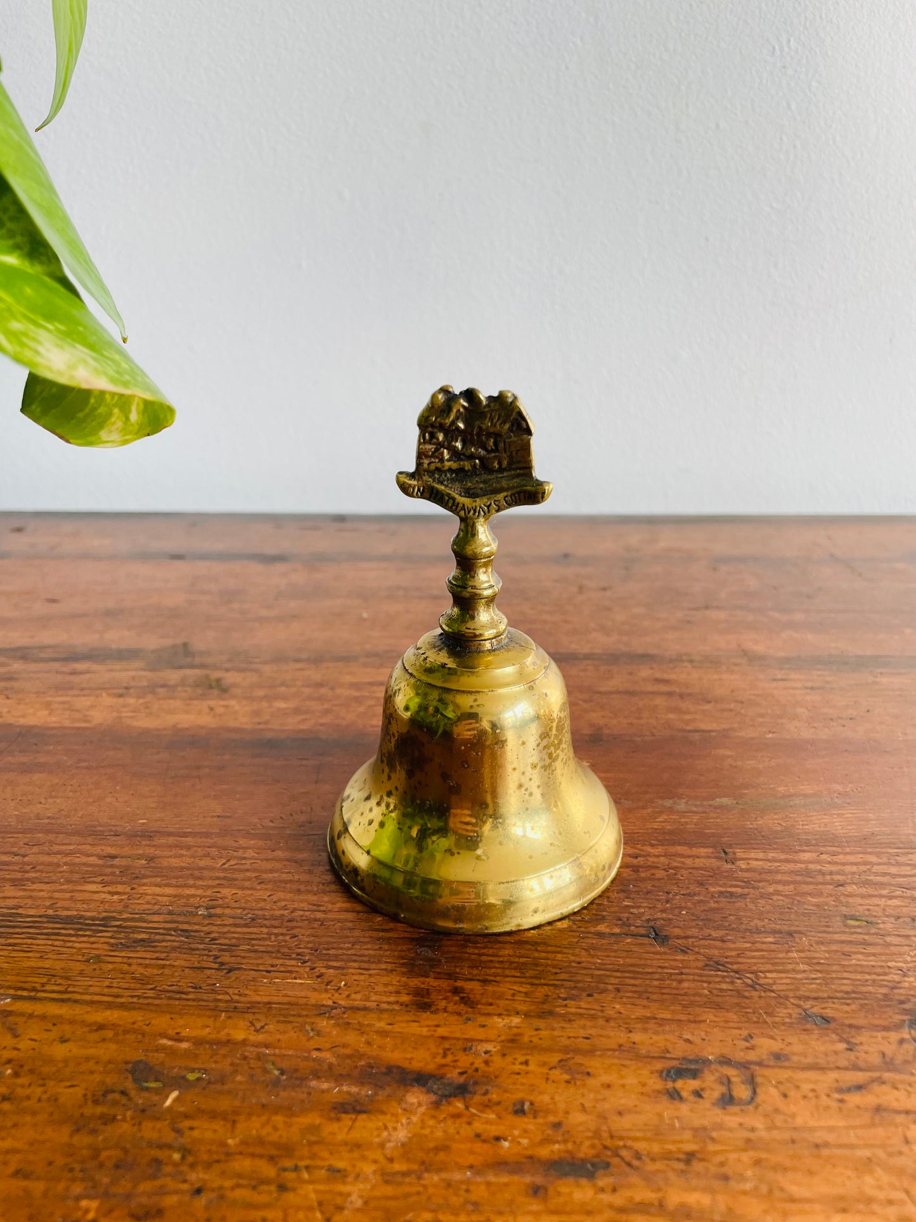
Prompt: Distance of the brass bell from the lens?
Response: 276 millimetres

Prompt: Work out how far the cottage-shaped finial is from the camera's viewpoint.
Response: 266 millimetres

Prompt: Give me the range from the camera to the turned brass stem.
Response: 276 millimetres

Prompt: What's nearer the camera in this picture, the bell rim or the point at column 78, row 716?
Response: the bell rim

